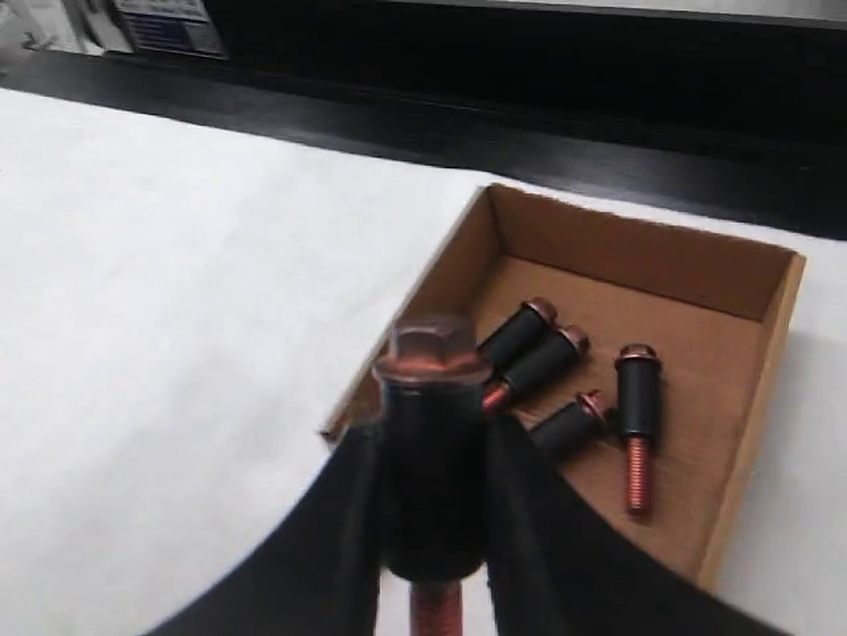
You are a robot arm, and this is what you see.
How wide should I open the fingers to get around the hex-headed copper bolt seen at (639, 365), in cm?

Maybe 1.6 centimetres.

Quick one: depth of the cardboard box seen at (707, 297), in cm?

29.7 centimetres, roughly.

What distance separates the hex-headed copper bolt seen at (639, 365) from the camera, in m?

Its depth is about 0.274 metres.

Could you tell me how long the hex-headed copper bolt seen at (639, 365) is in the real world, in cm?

I'd guess 7.2 centimetres.

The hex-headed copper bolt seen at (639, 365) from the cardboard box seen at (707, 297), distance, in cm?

Roughly 5.3 centimetres in a straight line.

